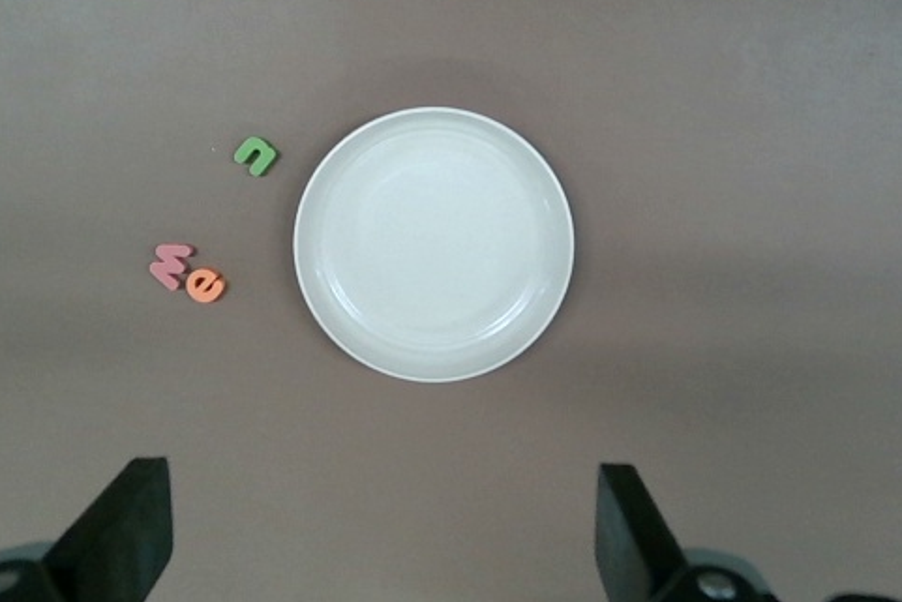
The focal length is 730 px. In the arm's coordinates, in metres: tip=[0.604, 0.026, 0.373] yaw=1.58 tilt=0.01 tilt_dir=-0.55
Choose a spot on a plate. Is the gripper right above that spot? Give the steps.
Plate: at (435, 235)
Going straight down, the gripper lands at: (420, 233)
Error right in the image ≈ 0.011 m
Error up in the image ≈ -0.002 m
Image right, in the arm's axes = (cos(yaw), sin(yaw)) = (cos(1.58), sin(1.58)) = (-0.009, 1.000)
Image up, in the arm's axes = (-sin(yaw), cos(yaw)) = (-1.000, -0.009)
Move = error right × image right + error up × image up = 0.011 × (-0.009, 1.000) + (-0.002) × (-1.000, -0.009) = (0.002, 0.011) m
Target = tip + move = (0.604, 0.026) + (0.002, 0.011) = (0.606, 0.037) m
Length of the move = √(0.002² + 0.011²) = 0.011 m
Lined up (within 0.02 m)? 0.011 < 0.02, so yes
